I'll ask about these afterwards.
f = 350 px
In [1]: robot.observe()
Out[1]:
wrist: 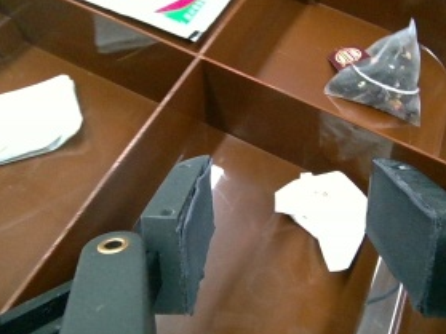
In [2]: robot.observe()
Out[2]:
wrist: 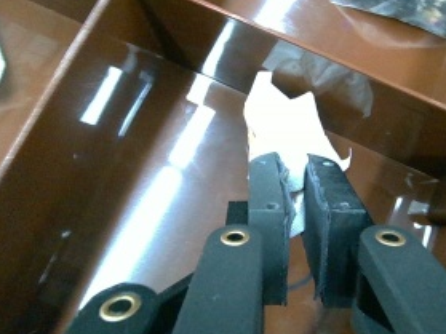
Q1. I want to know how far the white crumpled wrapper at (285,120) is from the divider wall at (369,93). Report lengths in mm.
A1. 24 mm

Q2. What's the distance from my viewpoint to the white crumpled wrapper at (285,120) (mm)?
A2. 98 mm

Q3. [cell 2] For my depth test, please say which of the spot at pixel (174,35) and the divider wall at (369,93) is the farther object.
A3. the spot at pixel (174,35)

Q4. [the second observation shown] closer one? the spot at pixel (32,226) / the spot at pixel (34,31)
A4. the spot at pixel (32,226)

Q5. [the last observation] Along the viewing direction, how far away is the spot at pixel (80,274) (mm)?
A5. 130 mm

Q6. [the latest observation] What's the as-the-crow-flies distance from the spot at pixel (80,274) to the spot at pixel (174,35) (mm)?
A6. 90 mm

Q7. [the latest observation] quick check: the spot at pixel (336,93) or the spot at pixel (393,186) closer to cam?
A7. the spot at pixel (336,93)

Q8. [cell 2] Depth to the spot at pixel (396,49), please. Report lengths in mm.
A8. 133 mm

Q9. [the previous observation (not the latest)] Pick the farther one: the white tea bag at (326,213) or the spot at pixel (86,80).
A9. the spot at pixel (86,80)

